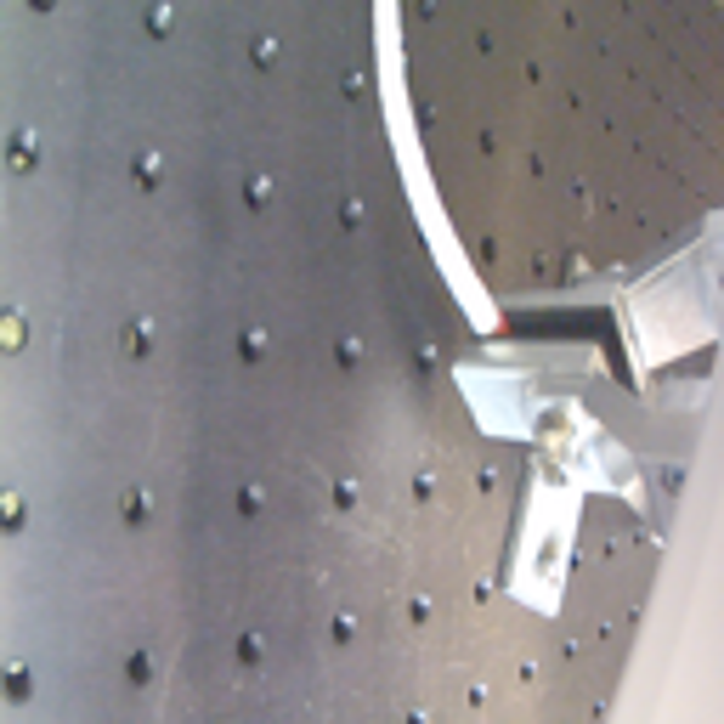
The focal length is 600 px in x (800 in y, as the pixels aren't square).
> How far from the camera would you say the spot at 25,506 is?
Around 97 mm.
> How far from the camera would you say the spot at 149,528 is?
Around 111 mm.
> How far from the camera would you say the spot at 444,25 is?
Around 161 mm.
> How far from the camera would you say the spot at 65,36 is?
Around 101 mm.
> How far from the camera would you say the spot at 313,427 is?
Around 134 mm.
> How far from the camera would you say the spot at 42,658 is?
Around 98 mm.
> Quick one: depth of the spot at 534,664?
Around 184 mm.
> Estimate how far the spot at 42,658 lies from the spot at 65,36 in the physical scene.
Around 88 mm.
